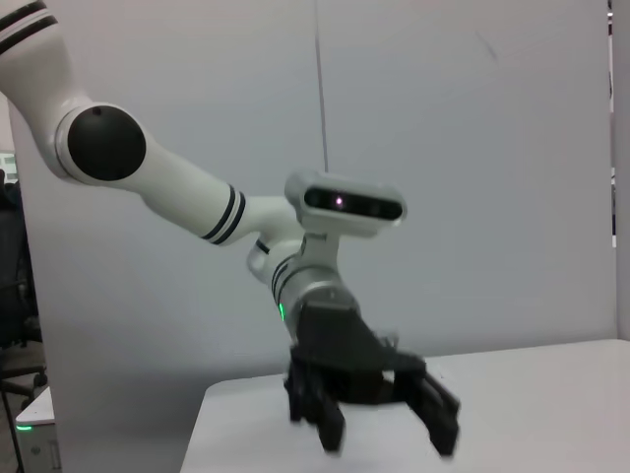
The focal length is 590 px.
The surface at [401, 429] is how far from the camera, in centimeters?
It's 69.1 centimeters away.

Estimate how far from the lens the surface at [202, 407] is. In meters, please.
0.792 meters from the camera.

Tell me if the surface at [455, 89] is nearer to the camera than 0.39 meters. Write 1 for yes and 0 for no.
0

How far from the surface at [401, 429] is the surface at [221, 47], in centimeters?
About 54.6 centimeters apart.

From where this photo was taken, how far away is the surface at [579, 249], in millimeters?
Depth: 918 millimeters.

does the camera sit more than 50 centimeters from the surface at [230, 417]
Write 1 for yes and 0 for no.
1

